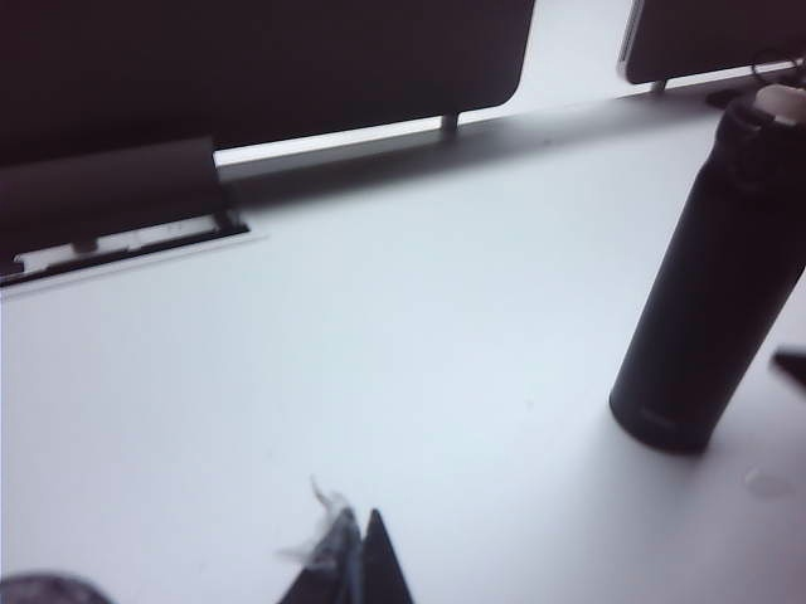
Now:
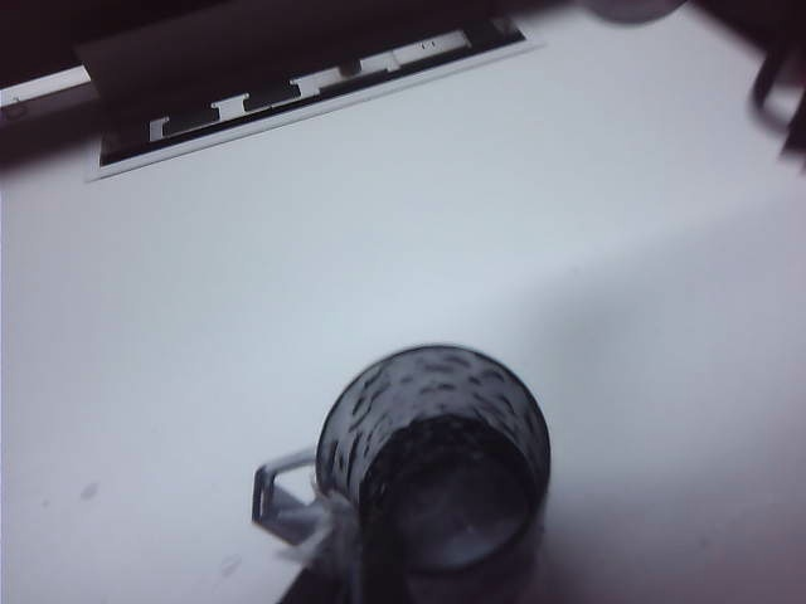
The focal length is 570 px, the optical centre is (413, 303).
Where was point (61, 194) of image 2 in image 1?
out of view
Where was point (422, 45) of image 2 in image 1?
[169, 228]
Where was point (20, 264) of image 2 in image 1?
out of view
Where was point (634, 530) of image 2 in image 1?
out of view
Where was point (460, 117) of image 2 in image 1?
[194, 296]
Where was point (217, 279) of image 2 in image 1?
out of view
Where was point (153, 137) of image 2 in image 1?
out of view
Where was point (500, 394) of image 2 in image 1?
out of view
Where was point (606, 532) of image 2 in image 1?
out of view
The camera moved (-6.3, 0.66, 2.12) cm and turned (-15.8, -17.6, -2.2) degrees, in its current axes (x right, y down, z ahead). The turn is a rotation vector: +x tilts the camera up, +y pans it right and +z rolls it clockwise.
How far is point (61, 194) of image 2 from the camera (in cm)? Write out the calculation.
In image 1: out of view, so can't triangulate
Depth ≈ 45.5 cm
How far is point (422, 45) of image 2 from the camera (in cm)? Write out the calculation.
In image 1: (169, 228)
Lens distortion: small
With the camera's turn undone = (169, 228) rotated by (15.8, 17.6, 2.2) degrees = (354, 63)
Disparity in x = 354 − 422 = -68 px
Pixels from centre = 354 − 413 = -59 px
Depth = (focal length × move right − pixels from centre × move ahead) / disparity = (570 × (-6.3) − (-59) × 2.12) / (-68) = (-3591 − (-125.08)) / (-68) = -3465.92 / (-68) = 51.0 cm
